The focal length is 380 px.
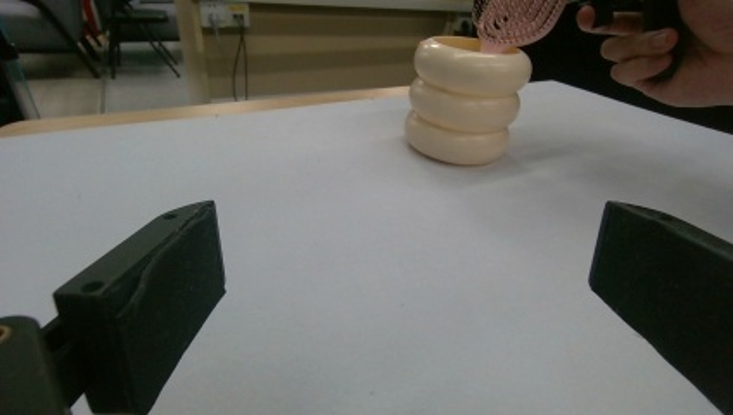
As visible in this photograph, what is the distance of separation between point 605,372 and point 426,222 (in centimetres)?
13.6

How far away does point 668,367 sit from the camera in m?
0.184

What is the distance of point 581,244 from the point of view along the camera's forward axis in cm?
26.3

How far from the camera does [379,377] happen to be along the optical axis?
0.547 ft

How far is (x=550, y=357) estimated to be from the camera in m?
0.182

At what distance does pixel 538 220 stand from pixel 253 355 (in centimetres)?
22.3

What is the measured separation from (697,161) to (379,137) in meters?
0.353

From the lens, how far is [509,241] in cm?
26.0

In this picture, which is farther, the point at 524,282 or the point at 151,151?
the point at 151,151

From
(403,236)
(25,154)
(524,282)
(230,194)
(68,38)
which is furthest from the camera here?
(68,38)

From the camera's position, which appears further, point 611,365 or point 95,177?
point 95,177

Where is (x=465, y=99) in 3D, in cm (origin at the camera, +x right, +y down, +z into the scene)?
(8.4, -9.2, 31.6)

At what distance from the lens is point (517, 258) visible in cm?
24.5

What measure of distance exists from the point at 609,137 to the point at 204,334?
48.5 centimetres

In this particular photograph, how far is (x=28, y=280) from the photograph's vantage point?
19.5cm

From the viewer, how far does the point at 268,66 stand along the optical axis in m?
1.526

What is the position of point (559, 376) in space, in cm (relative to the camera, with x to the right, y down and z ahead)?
(9.0, 7.9, 17.4)
